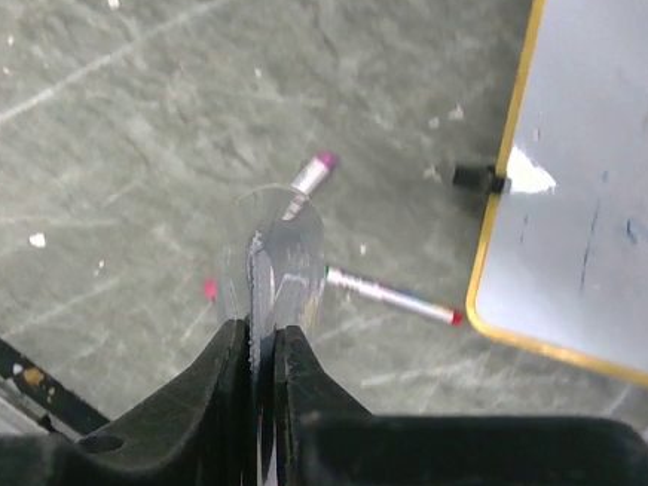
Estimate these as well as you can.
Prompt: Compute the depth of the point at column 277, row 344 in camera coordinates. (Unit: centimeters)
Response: Estimated at 12.4 centimeters.

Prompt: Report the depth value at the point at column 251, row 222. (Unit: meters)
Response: The depth is 0.391 meters.

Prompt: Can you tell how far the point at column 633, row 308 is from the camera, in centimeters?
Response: Around 34.8 centimeters.

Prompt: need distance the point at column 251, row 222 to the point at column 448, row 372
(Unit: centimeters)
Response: Around 17.8 centimeters.

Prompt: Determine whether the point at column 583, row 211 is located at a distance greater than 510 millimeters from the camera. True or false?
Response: False.

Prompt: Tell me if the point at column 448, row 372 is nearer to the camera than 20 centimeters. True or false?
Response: False.

